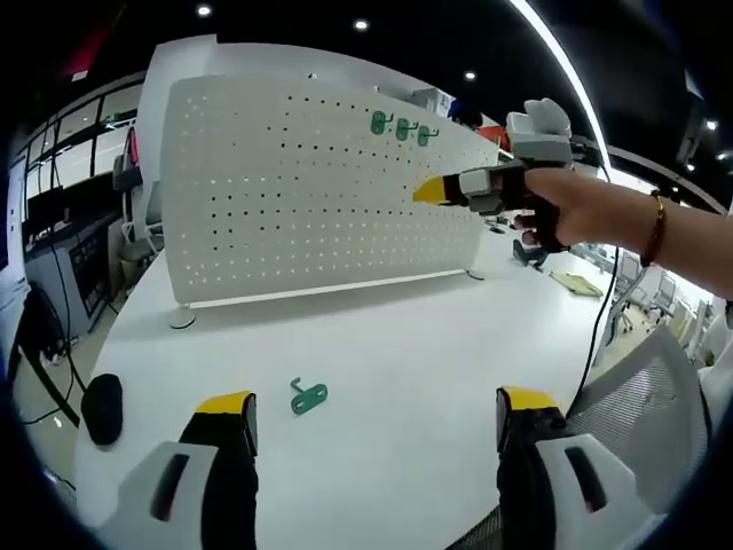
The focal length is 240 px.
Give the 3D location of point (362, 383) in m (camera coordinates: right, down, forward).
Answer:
(-0.011, 0.120, 0.266)

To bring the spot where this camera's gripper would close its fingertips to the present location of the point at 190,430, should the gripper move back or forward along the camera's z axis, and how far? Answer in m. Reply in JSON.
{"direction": "back", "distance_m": 0.066}

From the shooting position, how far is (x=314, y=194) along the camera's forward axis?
0.361 meters

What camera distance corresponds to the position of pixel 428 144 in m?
0.417

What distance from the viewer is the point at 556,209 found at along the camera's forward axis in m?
0.175

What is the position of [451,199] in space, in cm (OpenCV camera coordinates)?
(8.5, -8.6, 23.9)

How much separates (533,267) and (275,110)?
0.997 m

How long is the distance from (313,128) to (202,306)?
34.1 cm

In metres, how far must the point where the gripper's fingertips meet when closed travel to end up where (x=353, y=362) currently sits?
0.181

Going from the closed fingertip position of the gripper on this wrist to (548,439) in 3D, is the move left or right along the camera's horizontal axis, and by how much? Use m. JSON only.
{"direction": "right", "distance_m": 0.058}

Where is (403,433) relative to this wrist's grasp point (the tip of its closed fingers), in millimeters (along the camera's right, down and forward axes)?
(34, 103, 83)

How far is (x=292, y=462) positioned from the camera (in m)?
0.162

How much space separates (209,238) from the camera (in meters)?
0.303

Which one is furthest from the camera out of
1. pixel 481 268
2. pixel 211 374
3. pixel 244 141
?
pixel 481 268

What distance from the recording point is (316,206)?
0.372m

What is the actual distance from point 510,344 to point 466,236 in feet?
1.053

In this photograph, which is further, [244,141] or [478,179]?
[244,141]

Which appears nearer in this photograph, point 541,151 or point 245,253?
point 541,151

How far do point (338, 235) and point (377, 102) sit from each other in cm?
24.8

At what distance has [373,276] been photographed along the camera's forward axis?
494mm

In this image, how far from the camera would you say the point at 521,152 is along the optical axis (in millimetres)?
172

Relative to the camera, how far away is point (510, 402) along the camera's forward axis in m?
0.077

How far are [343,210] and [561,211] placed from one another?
1.075ft

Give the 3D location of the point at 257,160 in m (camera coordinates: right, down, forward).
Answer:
(-0.167, -0.174, 0.293)

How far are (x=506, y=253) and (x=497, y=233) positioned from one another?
546 millimetres

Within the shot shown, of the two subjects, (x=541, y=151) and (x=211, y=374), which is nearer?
(x=541, y=151)

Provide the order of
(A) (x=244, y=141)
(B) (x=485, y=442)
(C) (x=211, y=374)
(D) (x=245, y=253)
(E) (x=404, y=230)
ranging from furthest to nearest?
1. (E) (x=404, y=230)
2. (D) (x=245, y=253)
3. (A) (x=244, y=141)
4. (C) (x=211, y=374)
5. (B) (x=485, y=442)
